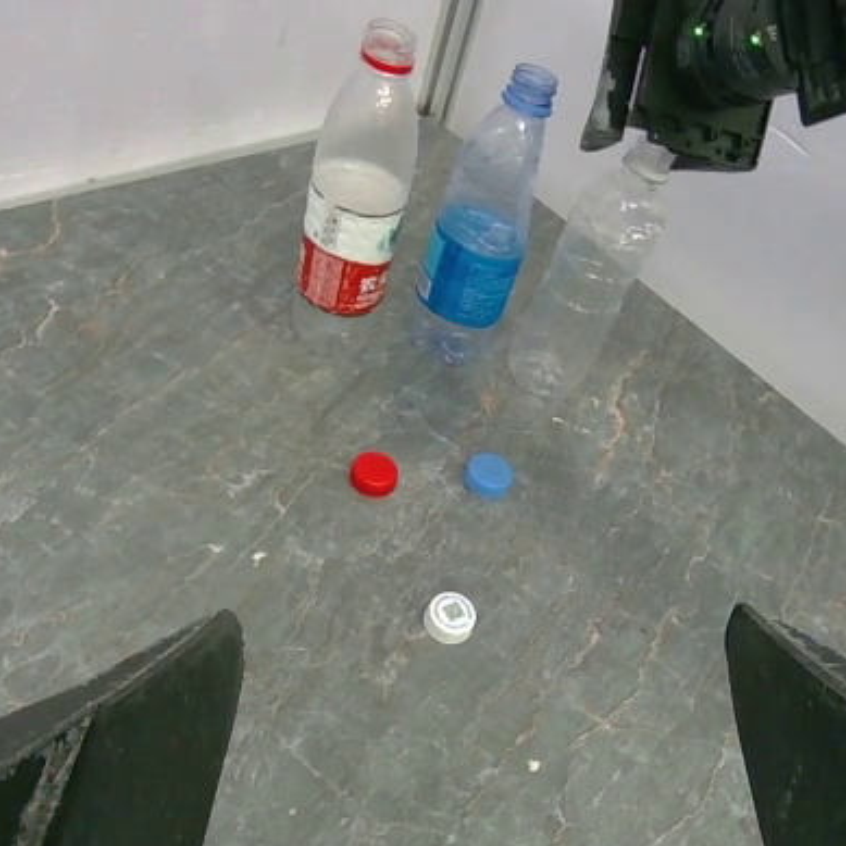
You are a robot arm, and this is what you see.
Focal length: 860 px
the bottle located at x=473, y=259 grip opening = 0.059 meters
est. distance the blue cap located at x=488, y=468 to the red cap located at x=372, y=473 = 0.084 meters
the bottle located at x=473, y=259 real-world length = 0.213 meters
